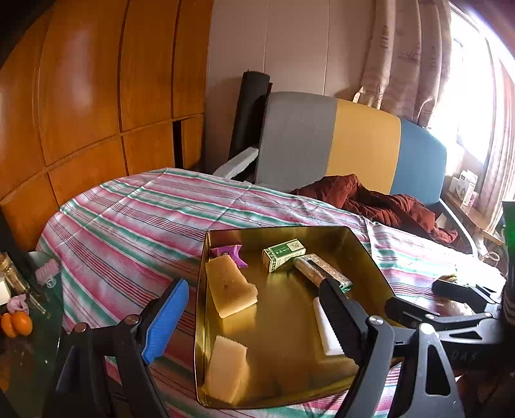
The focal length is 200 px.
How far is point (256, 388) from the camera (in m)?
0.175
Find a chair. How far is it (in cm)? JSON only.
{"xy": [338, 144], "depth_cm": 88.4}
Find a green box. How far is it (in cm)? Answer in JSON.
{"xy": [283, 254], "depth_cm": 32.6}
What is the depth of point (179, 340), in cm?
21.8
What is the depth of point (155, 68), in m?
0.662
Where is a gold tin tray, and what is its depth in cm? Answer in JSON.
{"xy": [200, 308], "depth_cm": 22.5}
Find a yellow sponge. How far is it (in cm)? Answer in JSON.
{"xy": [230, 288], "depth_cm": 24.2}
